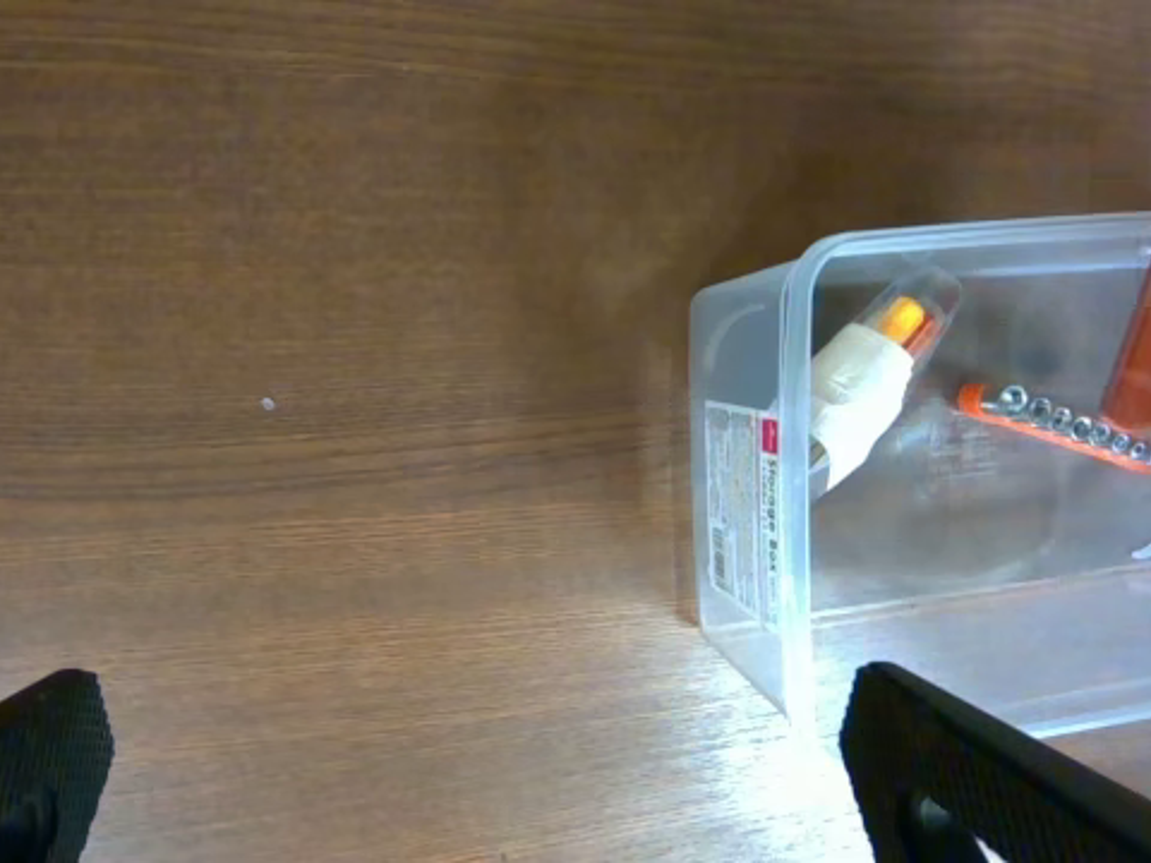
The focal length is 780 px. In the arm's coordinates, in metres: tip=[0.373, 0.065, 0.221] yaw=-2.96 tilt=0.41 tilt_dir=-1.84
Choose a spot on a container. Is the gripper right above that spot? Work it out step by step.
Container: at (998, 564)
Going straight down, the gripper lands at: (374, 464)
Error right in the image ~ 0.315 m
Error up in the image ~ -0.057 m
Image right, in the arm's axes = (cos(yaw), sin(yaw)) = (cos(-2.96), sin(-2.96)) = (-0.984, -0.181)
Image up, in the arm's axes = (-sin(yaw), cos(yaw)) = (0.181, -0.984)
Move = error right * image right + error up * image up = 0.315 * (-0.984, -0.181) + (-0.057) * (0.181, -0.984) = (-0.320, -0.001) m
New position = tip + move = (0.373, 0.065) + (-0.320, -0.001) = (0.053, 0.064) m
Distance to move = sqrt((-0.320)**2 + (-0.001)**2) = 0.320 m
Lined up (within 0.02 m)? 0.320 >= 0.02, so no
